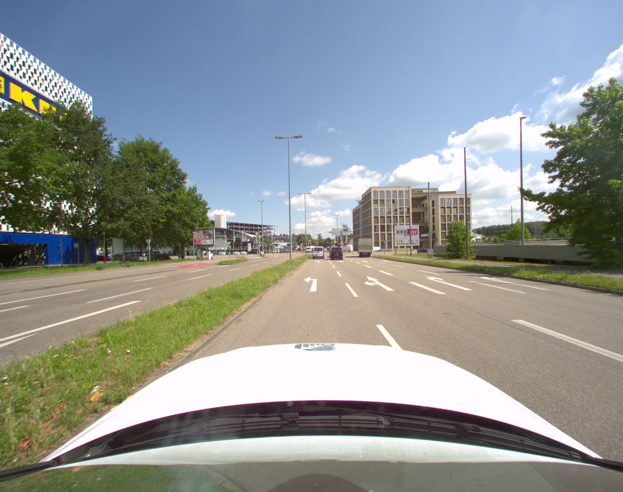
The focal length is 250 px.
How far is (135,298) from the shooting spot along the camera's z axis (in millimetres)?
8225

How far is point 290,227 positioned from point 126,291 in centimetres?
1537

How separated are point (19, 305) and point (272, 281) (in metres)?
8.36

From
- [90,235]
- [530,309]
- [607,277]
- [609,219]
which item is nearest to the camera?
[530,309]

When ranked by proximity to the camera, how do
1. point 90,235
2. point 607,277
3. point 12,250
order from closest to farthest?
point 607,277 < point 90,235 < point 12,250

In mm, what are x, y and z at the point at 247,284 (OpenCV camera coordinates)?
(-2197, 1302, 8573)

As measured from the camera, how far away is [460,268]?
17.1 m

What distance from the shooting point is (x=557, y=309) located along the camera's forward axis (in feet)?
20.2

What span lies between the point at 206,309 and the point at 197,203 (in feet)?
164

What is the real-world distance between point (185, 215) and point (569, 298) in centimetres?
4594

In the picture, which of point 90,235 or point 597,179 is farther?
point 90,235

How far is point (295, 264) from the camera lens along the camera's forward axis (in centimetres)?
2089

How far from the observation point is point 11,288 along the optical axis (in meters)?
12.9

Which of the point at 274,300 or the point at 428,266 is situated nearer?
the point at 274,300

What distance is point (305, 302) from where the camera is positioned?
23.7ft

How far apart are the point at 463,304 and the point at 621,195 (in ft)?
40.6

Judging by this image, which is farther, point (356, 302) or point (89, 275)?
point (89, 275)

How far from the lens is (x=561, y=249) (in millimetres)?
21196

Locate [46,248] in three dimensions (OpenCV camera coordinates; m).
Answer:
(-38.47, 0.38, 36.17)

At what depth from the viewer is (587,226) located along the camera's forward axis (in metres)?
13.5

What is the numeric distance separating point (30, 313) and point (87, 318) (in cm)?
237

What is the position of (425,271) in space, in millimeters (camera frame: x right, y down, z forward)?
(7267, 1621, 15849)

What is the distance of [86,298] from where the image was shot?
29.8 ft
